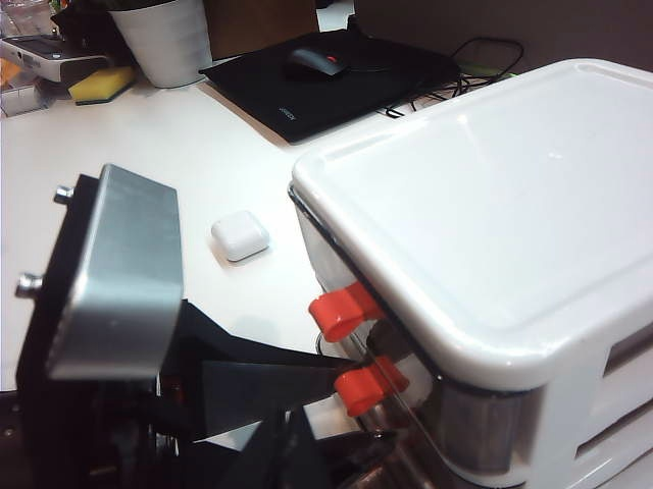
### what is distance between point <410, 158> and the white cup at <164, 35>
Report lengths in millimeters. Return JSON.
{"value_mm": 743}

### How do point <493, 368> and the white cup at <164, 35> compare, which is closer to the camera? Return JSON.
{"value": "point <493, 368>"}

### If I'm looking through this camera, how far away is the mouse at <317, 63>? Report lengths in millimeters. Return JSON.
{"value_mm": 686}

